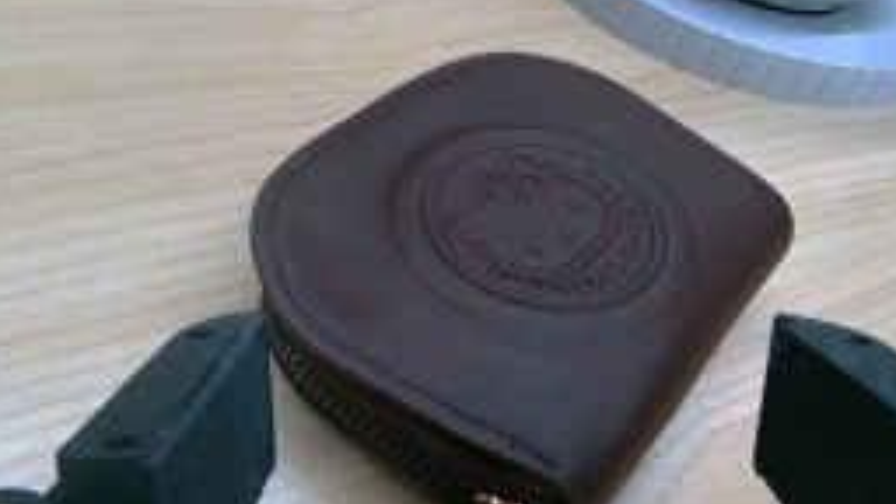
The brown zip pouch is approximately 9cm in width.
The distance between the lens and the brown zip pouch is 15cm.
